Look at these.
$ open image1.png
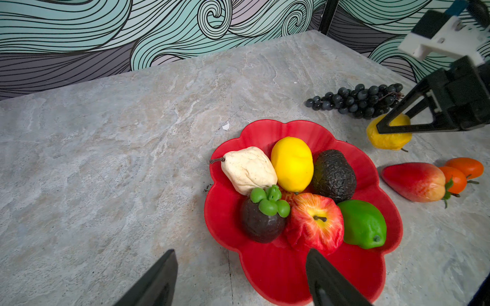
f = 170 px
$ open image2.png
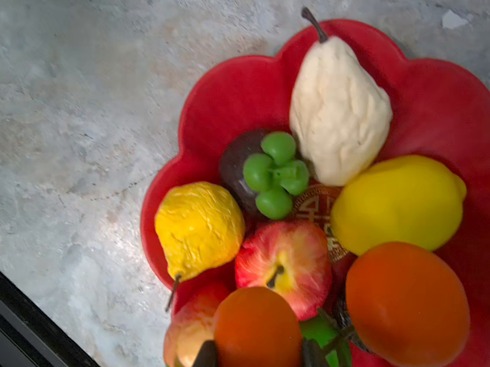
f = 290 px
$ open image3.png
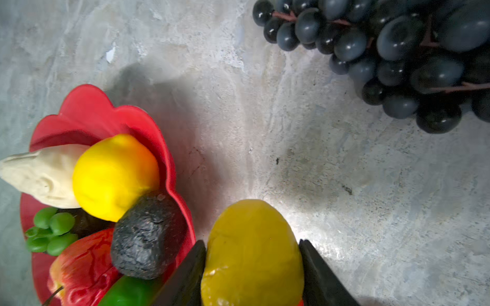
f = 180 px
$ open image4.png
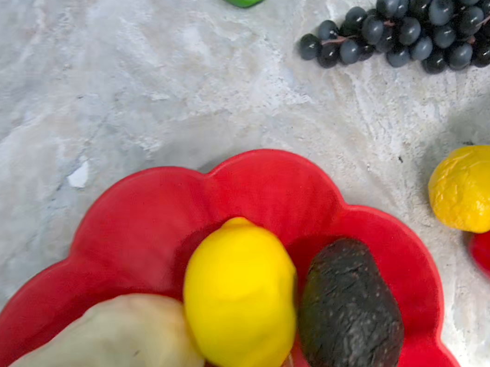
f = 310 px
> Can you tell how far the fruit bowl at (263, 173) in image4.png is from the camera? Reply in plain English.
The z-distance from the camera to the fruit bowl at (263, 173) in image4.png is 20.3 cm.
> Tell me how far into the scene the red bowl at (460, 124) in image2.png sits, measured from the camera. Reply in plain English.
The red bowl at (460, 124) in image2.png is at a depth of 19.1 cm.
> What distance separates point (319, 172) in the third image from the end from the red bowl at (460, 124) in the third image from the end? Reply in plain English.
The distance from point (319, 172) in the third image from the end to the red bowl at (460, 124) in the third image from the end is 10.3 cm.
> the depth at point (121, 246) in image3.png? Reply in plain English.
Seen from the camera, point (121, 246) in image3.png lies at a depth of 14.6 cm.
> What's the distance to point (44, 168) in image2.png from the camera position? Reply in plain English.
The range from the camera to point (44, 168) in image2.png is 25.8 cm.
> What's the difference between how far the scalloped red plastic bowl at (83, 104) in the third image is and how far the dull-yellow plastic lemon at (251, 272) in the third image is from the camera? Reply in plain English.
The depth of the scalloped red plastic bowl at (83, 104) in the third image exceeds that of the dull-yellow plastic lemon at (251, 272) in the third image by 10.9 cm.
